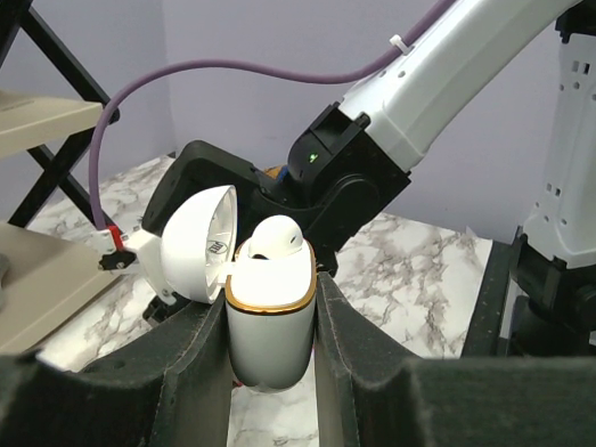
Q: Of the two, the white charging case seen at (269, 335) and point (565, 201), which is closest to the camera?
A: The white charging case seen at (269, 335).
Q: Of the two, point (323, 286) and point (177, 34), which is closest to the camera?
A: Point (323, 286).
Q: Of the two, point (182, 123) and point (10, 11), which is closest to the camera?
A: Point (10, 11).
